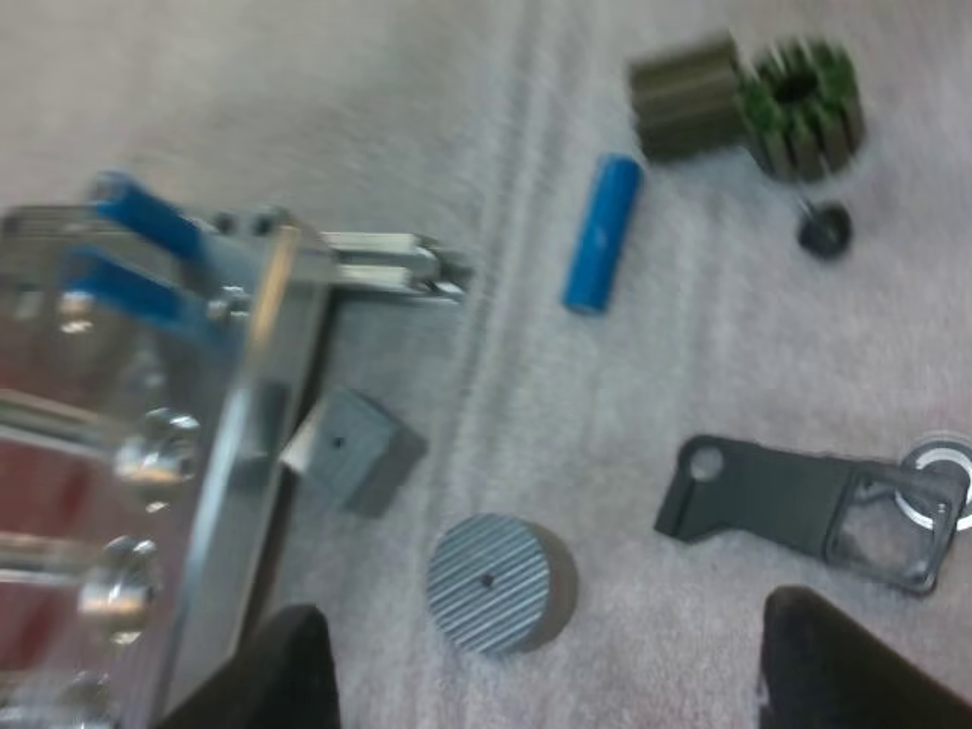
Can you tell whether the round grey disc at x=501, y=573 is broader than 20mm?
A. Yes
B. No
A. Yes
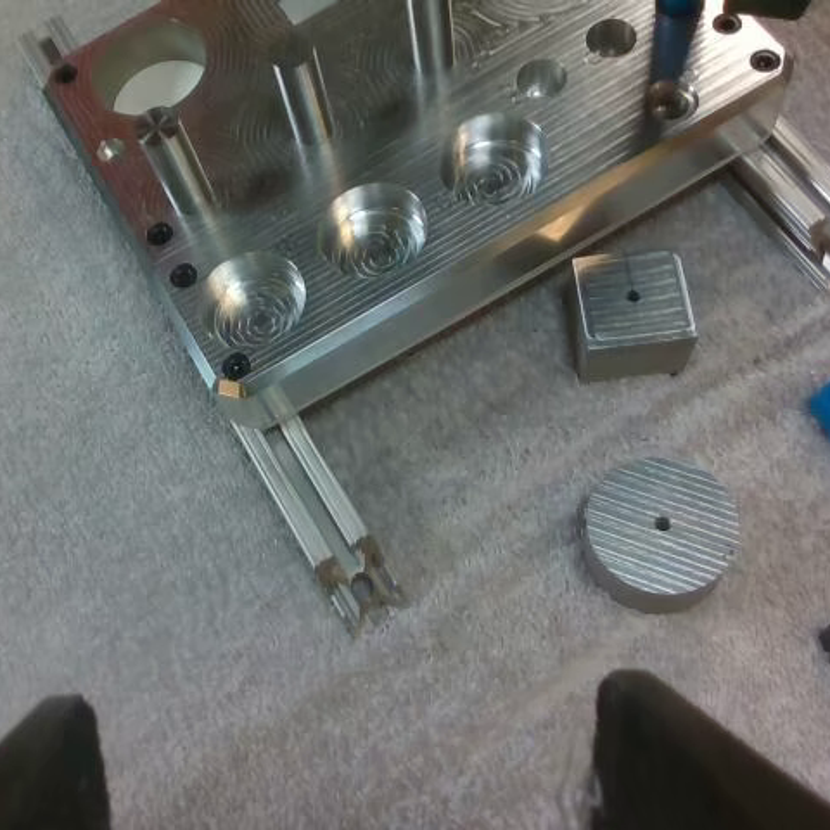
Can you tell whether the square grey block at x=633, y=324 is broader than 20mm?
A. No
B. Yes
B. Yes
